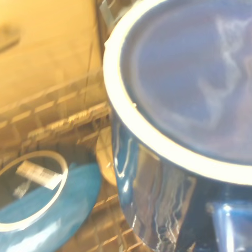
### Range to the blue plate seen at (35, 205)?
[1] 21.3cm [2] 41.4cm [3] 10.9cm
[2] 41.4cm

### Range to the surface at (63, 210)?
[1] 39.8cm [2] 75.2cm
[1] 39.8cm

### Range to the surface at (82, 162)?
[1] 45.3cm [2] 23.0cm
[1] 45.3cm

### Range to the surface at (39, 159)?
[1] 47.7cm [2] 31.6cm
[1] 47.7cm

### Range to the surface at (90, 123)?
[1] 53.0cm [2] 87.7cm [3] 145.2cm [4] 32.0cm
[1] 53.0cm

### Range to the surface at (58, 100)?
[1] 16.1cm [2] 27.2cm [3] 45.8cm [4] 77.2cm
[3] 45.8cm

